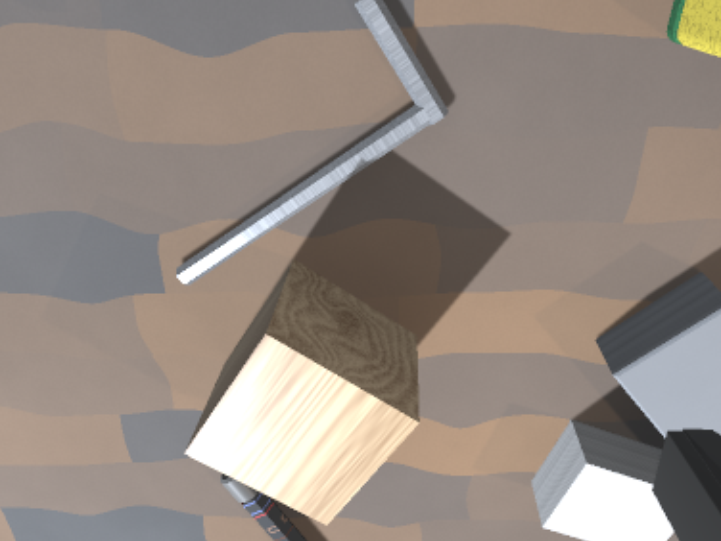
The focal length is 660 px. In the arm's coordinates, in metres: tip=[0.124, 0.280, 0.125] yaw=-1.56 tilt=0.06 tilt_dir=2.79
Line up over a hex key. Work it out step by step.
Hex key: pixel (349, 160)
Spot straight below the gripper: (357, 208)
Gap right in the image ~ -0.002 m
Gap up in the image ~ 0.014 m
Image right, in the arm's axes = (cos(yaw), sin(yaw)) = (cos(-1.56), sin(-1.56)) = (0.011, -1.000)
Image up, in the arm's axes = (-sin(yaw), cos(yaw)) = (1.000, 0.011)
Move = gap right * image right + gap up * image up = -0.002 * (0.011, -1.000) + 0.014 * (1.000, 0.011) = (0.014, 0.002) m
New position = tip + move = (0.124, 0.280) + (0.014, 0.002) = (0.138, 0.282) m
Length of the move = sqrt(0.014**2 + 0.002**2) = 0.014 m
Lined up to begin with (within 0.02 m)? 0.014 < 0.02, so yes
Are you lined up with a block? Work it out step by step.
Block: pixel (311, 398)
Spot straight below the gripper: (357, 208)
Gap right in the image ~ -0.008 m
Gap up in the image ~ -0.033 m
Image right, in the arm's axes = (cos(yaw), sin(yaw)) = (cos(-1.56), sin(-1.56)) = (0.011, -1.000)
Image up, in the arm's axes = (-sin(yaw), cos(yaw)) = (1.000, 0.011)
Move = gap right * image right + gap up * image up = -0.008 * (0.011, -1.000) + (-0.033) * (1.000, 0.011) = (-0.033, 0.008) m
New position = tip + move = (0.124, 0.280) + (-0.033, 0.008) = (0.091, 0.288) m
Length of the move = sqrt((-0.033)**2 + 0.008**2) = 0.034 m
Lined up (within 0.02 m)? 0.034 >= 0.02, so no
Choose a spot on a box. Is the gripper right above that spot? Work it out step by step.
Box: pixel (716, 382)
Spot straight below the gripper: (357, 208)
Gap right in the image ~ 0.098 m
Gap up in the image ~ -0.040 m
Image right, in the arm's axes = (cos(yaw), sin(yaw)) = (cos(-1.56), sin(-1.56)) = (0.011, -1.000)
Image up, in the arm's axes = (-sin(yaw), cos(yaw)) = (1.000, 0.011)
Move = gap right * image right + gap up * image up = 0.098 * (0.011, -1.000) + (-0.040) * (1.000, 0.011) = (-0.039, -0.098) m
New position = tip + move = (0.124, 0.280) + (-0.039, -0.098) = (0.085, 0.182) m
Length of the move = sqrt((-0.039)**2 + (-0.098)**2) = 0.105 m
Lined up (within 0.02 m)? 0.105 >= 0.02, so no
